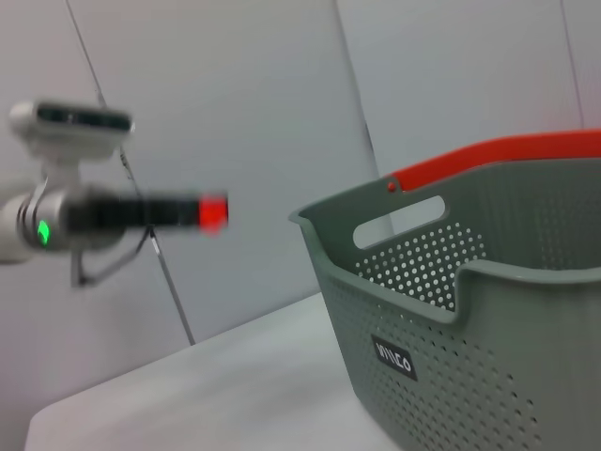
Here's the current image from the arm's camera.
> depth from camera for the bin near (469, 309)
Report lengths in millimetres.
approximately 298 mm
> How much is the distance from the bin near (469, 309) to the spot at pixel (368, 201)? Report lengths in millimetres.
approximately 300 mm
> From this vantage point, how far off is the spot at pixel (212, 343)? Report lengths in millimetres.
approximately 844 mm
> What's the camera's distance to the spot at pixel (167, 92)? Report lengths in millimetres.
approximately 807 mm
> how far away is the spot at pixel (368, 201) from the camera in this shot
Report lengths in millimetres.
approximately 589 mm
> Which one is farther, camera-wise: the spot at pixel (178, 296) or the spot at pixel (317, 212)?
the spot at pixel (178, 296)
